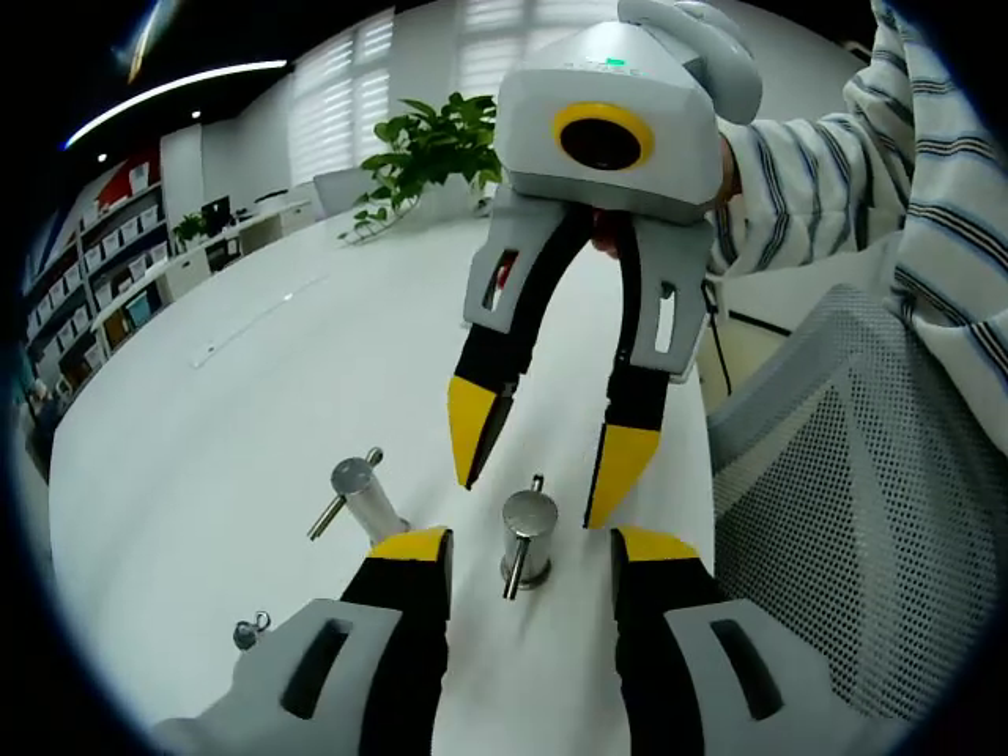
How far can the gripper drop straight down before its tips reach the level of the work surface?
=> The drop is 5.4 cm.
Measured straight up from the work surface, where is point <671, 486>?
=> Its height is 0.0 cm.
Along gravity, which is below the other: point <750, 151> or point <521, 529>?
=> Point <521, 529> is lower.
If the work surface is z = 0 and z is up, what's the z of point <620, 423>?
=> Its height is 8.6 cm.
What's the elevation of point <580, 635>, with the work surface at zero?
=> It's 0.0 cm up.
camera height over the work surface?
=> It's 17.3 cm up.
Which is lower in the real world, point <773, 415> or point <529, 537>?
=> It's point <773, 415>.
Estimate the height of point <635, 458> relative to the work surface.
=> It's 7.6 cm up.
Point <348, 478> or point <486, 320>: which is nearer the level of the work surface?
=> It's point <348, 478>.
